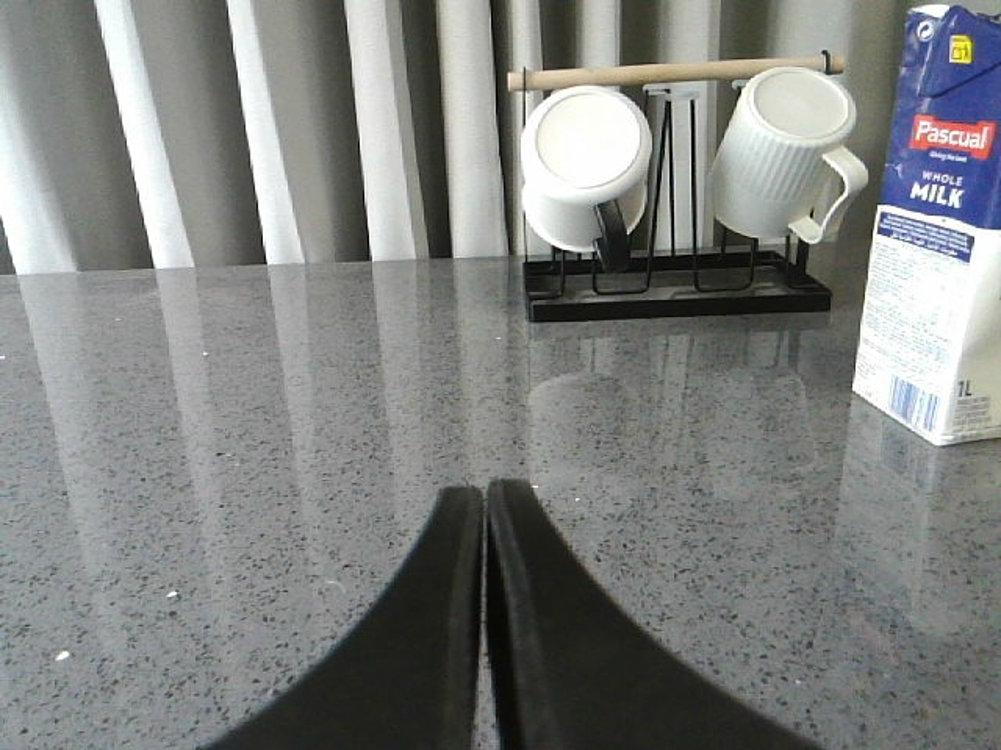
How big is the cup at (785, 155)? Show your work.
Physical size ≈ 9.7 cm
Opposite edges: (725, 131), (863, 186)
Size in the image = √((863 − 725)² + (186 − 131)²) = 149 px
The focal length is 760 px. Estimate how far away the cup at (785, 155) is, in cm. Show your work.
Distance = focal length × physical size / size in the image = 760 × 9.7 / 149 = 49.5 cm
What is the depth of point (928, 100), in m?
0.361
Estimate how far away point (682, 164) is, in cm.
65.4
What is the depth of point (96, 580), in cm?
30.9
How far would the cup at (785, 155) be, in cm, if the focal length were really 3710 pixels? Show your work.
Distance = focal length × physical size / size in the image = 3710 × 9.7 / 149 = 241.5 cm
